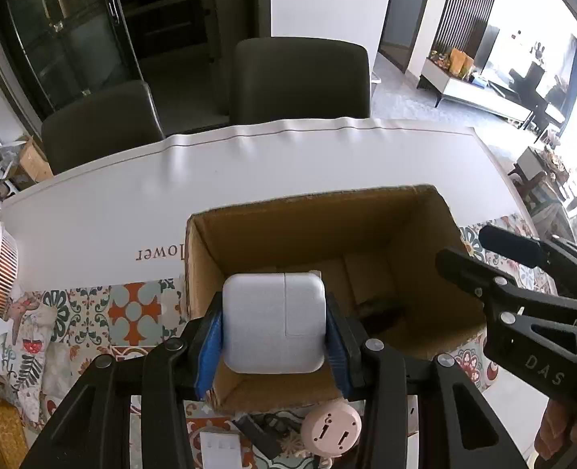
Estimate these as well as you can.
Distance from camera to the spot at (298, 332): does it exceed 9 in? no
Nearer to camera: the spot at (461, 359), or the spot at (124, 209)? the spot at (461, 359)
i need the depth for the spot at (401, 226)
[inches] about 10.8 in
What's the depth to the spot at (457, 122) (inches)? about 72.8 in
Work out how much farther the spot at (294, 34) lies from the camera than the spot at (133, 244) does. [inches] about 23.4 in
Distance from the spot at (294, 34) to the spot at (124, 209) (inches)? about 45.2 in
